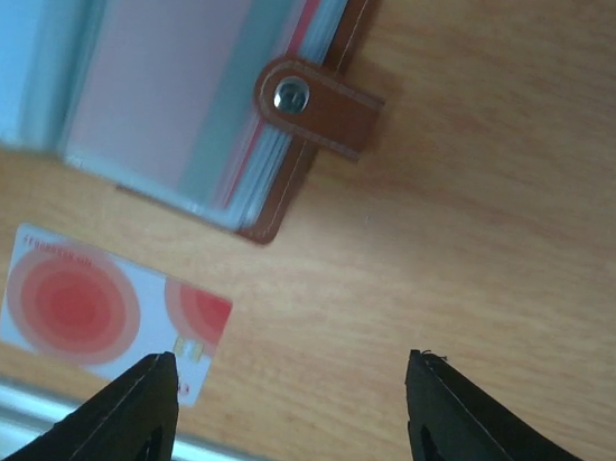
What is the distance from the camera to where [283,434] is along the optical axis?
0.612ft

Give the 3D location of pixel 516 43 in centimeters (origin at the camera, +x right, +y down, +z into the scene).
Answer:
(6.5, -5.9, 13.8)

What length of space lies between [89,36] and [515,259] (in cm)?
15.8

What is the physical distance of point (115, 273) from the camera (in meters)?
0.163

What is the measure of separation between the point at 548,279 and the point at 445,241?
0.136ft

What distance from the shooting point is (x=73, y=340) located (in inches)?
6.80

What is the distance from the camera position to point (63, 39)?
123 millimetres

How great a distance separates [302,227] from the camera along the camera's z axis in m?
0.158

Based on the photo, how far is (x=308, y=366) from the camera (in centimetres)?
17.6

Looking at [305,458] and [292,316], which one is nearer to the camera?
[292,316]

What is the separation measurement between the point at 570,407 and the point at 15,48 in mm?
234

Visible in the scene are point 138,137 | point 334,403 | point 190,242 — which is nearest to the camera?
point 138,137

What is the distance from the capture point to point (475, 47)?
0.455ft

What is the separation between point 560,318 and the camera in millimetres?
169

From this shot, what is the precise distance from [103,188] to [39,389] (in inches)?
3.76

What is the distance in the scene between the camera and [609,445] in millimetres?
187

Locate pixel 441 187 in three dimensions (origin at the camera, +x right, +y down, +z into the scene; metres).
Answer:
(0.046, -0.015, 0.153)

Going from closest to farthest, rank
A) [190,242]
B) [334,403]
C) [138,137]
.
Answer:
[138,137] → [190,242] → [334,403]

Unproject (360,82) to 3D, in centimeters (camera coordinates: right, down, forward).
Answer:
(1.7, -4.8, 14.2)

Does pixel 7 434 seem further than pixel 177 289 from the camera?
Yes

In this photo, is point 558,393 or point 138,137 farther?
point 558,393

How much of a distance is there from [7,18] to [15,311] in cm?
11.0

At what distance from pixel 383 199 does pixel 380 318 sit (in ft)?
0.152
